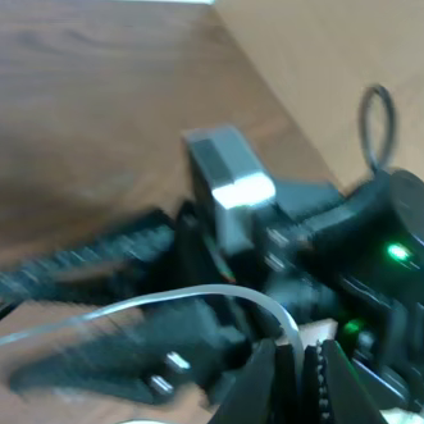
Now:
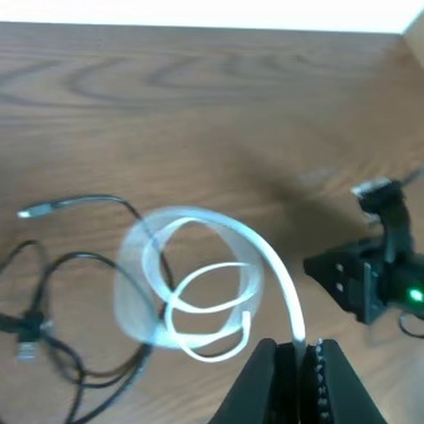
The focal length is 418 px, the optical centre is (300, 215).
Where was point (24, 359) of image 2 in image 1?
out of view
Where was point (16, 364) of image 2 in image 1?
out of view
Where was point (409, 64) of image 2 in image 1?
[220, 39]
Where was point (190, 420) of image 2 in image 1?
out of view
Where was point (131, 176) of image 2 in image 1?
out of view
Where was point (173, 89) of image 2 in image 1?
out of view
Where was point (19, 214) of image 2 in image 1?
out of view
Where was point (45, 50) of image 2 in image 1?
out of view
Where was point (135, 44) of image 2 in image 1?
out of view
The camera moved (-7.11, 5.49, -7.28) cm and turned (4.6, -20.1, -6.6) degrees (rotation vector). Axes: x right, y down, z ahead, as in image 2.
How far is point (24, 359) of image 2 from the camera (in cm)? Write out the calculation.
In image 1: out of view, so can't triangulate
Depth by eye ≈ 37.0 cm
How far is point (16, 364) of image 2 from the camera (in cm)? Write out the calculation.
In image 1: out of view, so can't triangulate
Depth by eye ≈ 36.5 cm
